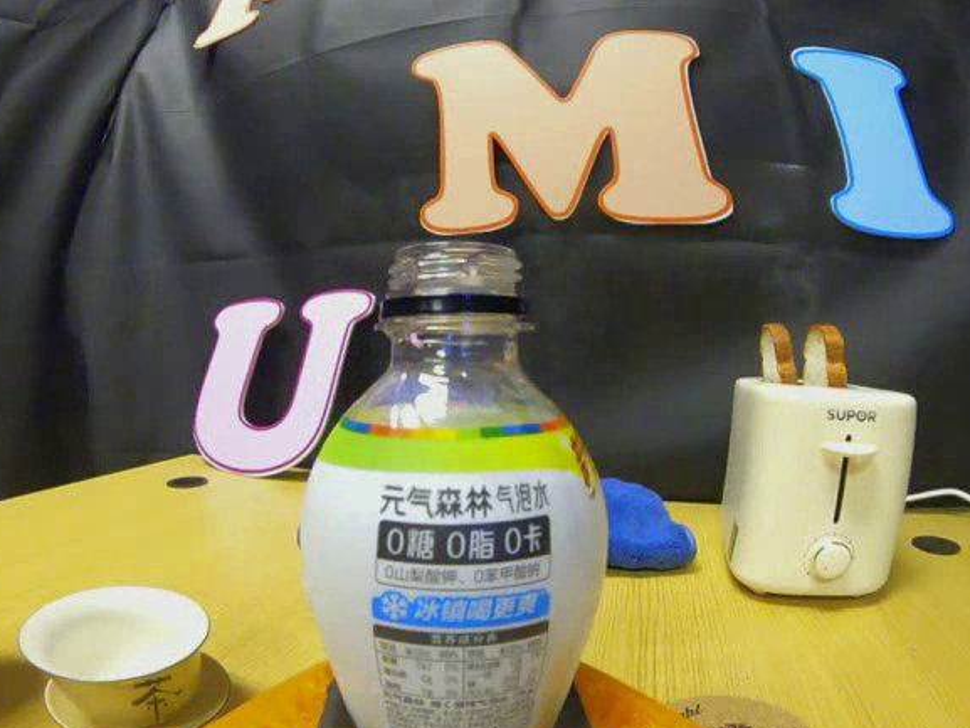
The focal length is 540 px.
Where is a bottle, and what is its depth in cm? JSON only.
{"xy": [454, 518], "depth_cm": 8.1}
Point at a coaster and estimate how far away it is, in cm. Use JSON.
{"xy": [753, 723], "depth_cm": 19.8}
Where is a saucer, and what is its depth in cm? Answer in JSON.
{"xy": [216, 686], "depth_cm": 20.2}
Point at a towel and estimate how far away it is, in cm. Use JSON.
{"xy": [649, 543], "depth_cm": 41.6}
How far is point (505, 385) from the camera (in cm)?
9.5
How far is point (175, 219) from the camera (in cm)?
82.1
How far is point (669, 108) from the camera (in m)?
0.515
